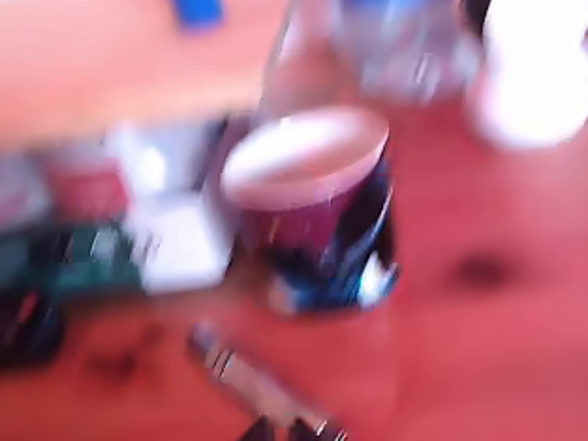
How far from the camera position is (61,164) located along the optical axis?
0.480 meters

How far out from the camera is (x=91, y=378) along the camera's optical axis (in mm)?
455

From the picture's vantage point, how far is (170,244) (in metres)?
0.497

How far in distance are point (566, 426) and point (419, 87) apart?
1.210 ft

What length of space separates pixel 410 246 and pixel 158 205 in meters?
0.148

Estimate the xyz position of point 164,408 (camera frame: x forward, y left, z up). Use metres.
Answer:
(0.419, 0.064, -0.094)

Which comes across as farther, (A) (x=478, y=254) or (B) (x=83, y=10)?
(B) (x=83, y=10)

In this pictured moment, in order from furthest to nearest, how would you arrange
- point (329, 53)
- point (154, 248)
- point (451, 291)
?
point (329, 53) > point (154, 248) > point (451, 291)

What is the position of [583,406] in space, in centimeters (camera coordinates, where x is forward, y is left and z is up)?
(36.0, -12.1, -7.8)

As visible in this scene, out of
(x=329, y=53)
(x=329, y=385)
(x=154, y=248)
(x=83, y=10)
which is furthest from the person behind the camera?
(x=329, y=53)

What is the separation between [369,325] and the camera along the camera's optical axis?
1.445 ft

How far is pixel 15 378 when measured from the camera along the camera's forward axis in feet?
1.545

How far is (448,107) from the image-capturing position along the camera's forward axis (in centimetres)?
64.7

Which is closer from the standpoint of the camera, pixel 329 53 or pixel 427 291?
pixel 427 291

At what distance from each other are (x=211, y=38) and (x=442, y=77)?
26.1 cm

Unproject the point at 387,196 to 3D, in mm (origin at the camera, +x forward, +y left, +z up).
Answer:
(436, -48, 12)

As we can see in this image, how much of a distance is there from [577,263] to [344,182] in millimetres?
137

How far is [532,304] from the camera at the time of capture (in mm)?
427

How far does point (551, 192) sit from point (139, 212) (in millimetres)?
243

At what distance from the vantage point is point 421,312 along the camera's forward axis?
17.34 inches

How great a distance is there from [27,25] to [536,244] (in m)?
0.355

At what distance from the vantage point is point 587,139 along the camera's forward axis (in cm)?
56.0

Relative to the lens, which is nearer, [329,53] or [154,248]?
[154,248]
